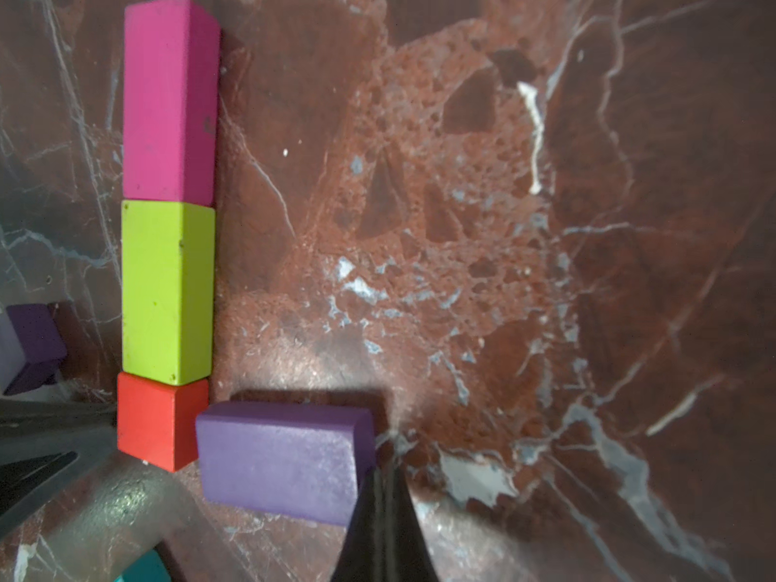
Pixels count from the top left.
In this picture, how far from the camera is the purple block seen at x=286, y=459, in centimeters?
9.8 centimeters

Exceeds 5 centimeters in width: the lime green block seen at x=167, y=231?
nope

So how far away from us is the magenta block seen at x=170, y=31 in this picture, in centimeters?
10.5 centimeters

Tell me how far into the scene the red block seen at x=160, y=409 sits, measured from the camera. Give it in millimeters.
118 millimeters

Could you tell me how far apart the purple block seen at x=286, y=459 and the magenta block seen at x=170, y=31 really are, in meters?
0.131 meters

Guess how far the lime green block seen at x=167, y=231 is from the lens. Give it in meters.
0.111 meters

